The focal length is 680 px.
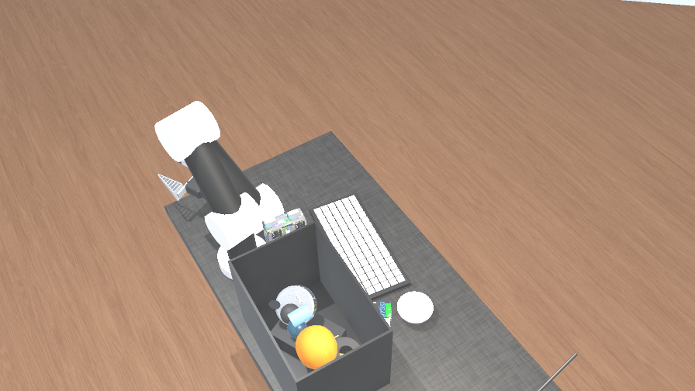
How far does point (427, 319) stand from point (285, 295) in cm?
31.6

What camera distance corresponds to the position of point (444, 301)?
1535 mm

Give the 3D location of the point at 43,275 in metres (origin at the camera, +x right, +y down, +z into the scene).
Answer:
(-1.204, 0.315, 2.688)

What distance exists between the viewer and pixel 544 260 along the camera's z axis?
2.68 metres

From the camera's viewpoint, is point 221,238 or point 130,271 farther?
point 130,271

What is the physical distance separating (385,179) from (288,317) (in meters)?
1.65

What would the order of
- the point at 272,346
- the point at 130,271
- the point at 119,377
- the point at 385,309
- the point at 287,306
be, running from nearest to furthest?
the point at 272,346 → the point at 287,306 → the point at 385,309 → the point at 119,377 → the point at 130,271

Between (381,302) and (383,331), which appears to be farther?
(381,302)

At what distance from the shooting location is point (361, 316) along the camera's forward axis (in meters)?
1.38

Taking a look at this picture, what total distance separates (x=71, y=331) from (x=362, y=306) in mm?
1607

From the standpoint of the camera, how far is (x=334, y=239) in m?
1.63

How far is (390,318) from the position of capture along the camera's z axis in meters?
1.51

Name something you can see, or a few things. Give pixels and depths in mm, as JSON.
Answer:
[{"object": "cylinder", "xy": [299, 316], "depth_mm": 1336}, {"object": "keyboard", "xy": [361, 245], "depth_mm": 1624}, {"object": "bowl", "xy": [415, 307], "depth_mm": 1522}]

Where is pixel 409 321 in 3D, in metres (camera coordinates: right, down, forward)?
(0.136, 0.274, 1.473)

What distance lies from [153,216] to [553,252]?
5.437 ft

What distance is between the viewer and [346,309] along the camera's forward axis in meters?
1.47

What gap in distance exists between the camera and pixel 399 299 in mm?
1509

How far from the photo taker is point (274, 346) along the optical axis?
4.084ft
